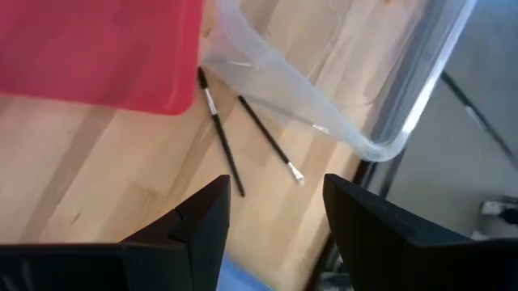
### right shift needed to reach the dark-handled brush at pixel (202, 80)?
No.

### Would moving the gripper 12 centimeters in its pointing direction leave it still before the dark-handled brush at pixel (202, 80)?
Yes.

